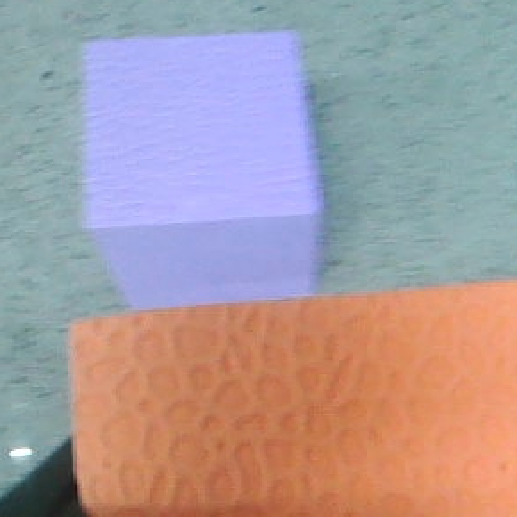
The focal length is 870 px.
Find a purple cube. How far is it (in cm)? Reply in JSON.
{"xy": [202, 170], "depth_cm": 23.2}
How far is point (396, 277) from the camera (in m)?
0.29
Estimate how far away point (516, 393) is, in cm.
9.8
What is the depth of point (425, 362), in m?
0.10
